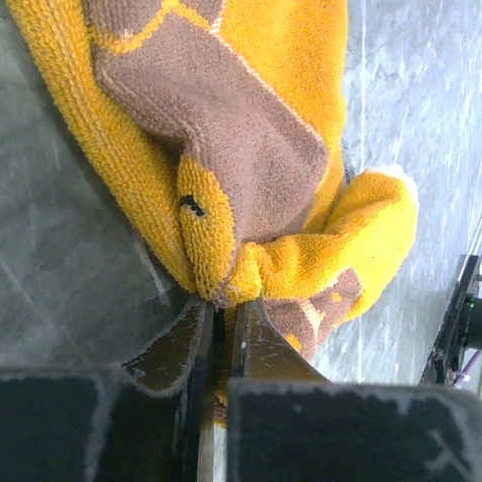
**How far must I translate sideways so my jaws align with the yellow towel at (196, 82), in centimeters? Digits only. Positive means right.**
-0.9

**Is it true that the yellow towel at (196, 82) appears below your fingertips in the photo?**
no

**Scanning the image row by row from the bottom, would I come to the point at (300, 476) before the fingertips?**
yes

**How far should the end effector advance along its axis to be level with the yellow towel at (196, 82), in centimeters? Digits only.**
3.0

